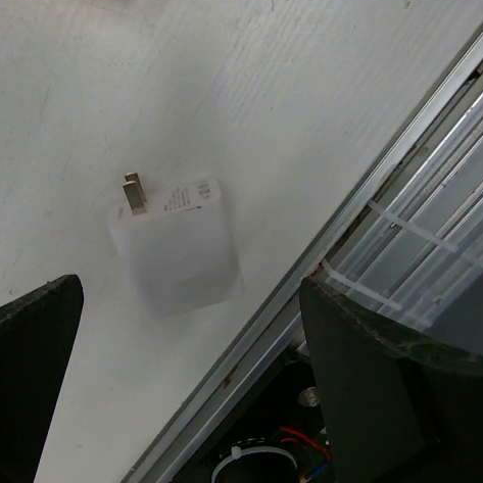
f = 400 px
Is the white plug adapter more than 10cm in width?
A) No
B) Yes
A) No
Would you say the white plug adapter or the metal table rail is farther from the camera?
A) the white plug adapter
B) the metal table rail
B) the metal table rail
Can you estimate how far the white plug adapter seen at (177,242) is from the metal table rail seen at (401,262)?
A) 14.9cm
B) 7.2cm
A) 14.9cm
